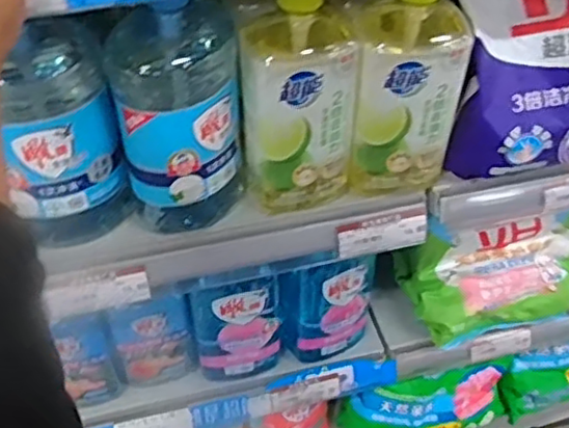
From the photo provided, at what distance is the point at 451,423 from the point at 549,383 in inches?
7.94

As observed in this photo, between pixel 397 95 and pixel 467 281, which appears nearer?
pixel 397 95

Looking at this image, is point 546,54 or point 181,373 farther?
point 181,373

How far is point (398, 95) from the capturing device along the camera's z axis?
588 millimetres

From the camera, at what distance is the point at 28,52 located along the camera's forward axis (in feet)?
1.791

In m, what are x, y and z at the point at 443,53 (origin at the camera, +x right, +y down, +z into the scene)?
(0.129, -0.130, 0.569)

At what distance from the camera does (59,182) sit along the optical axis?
577 millimetres

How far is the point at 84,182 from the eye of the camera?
0.596 metres

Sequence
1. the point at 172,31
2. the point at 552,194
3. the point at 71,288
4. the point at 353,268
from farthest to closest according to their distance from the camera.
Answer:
the point at 353,268
the point at 552,194
the point at 71,288
the point at 172,31

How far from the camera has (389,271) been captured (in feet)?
3.151

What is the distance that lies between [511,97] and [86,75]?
1.231 feet

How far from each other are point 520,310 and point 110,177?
1.829 feet

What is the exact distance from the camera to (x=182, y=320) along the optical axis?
0.768 metres

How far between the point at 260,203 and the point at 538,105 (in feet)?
0.895

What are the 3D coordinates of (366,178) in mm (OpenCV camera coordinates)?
(79, -35, 675)

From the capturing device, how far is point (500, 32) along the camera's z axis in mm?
631

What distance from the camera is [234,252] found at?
68.5 centimetres

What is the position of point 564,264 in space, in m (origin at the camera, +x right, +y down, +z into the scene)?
(0.363, 0.066, 0.892)

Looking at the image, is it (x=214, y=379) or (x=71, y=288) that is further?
(x=214, y=379)

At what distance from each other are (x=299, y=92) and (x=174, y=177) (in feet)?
0.420

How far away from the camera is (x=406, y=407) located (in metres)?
1.019

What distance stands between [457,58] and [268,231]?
0.765 ft

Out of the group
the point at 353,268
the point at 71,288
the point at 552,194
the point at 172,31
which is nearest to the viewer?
the point at 172,31
